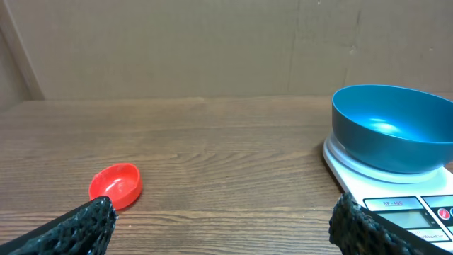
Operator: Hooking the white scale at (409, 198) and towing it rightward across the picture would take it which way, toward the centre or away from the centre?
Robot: Away from the centre.
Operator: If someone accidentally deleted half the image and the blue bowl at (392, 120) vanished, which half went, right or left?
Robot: Right.
